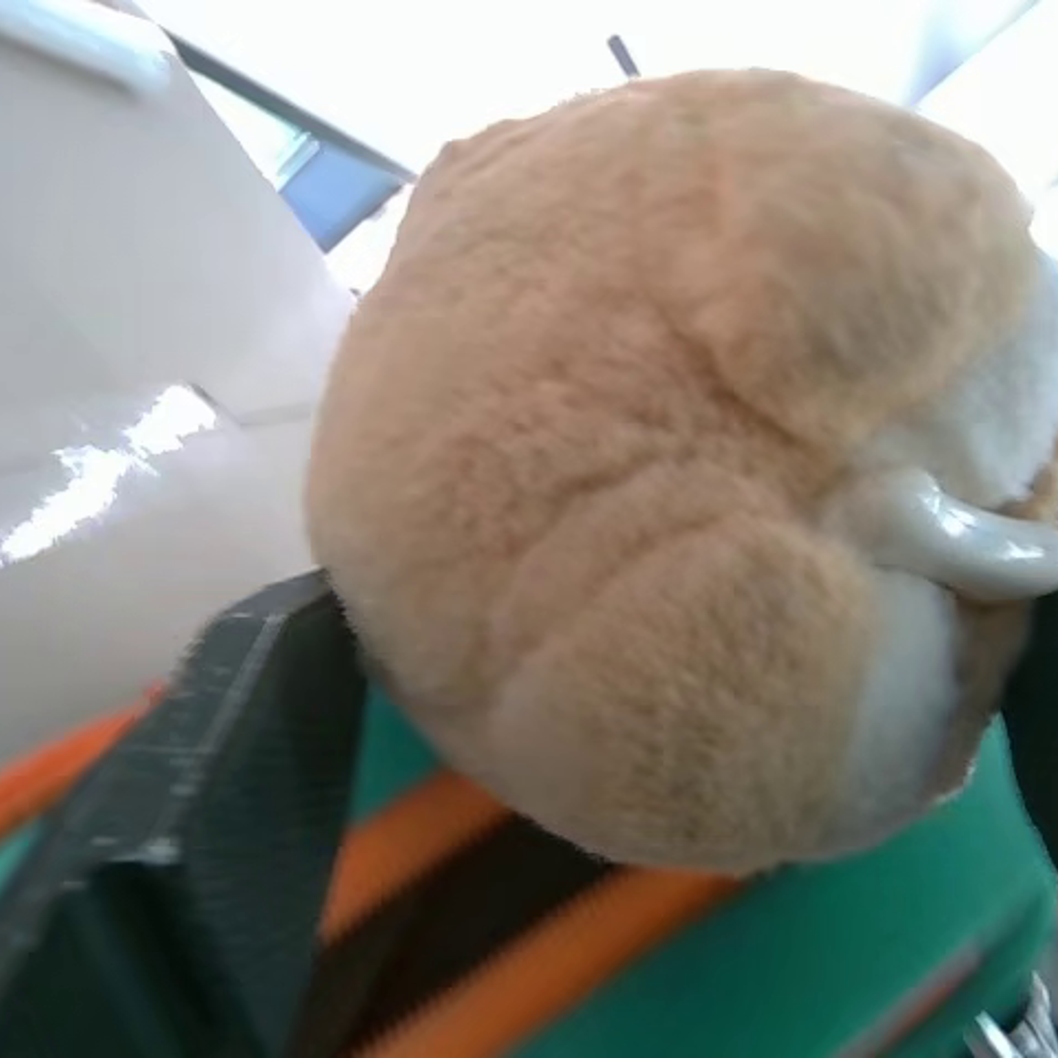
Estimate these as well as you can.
The tan plush toy is roughly 0.074 m across.
